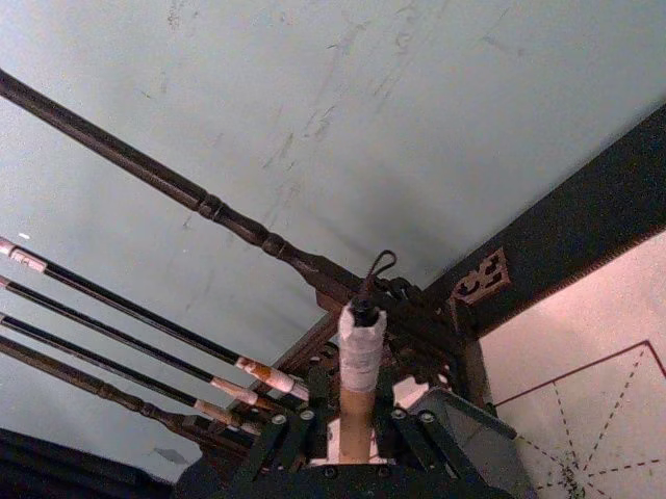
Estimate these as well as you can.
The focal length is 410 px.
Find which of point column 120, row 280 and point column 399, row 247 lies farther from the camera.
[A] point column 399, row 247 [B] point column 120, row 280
B
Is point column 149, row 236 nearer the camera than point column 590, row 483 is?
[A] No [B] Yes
A
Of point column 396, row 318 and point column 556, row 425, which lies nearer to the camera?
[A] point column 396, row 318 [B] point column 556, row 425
B
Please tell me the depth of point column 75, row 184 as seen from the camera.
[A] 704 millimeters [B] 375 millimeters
B
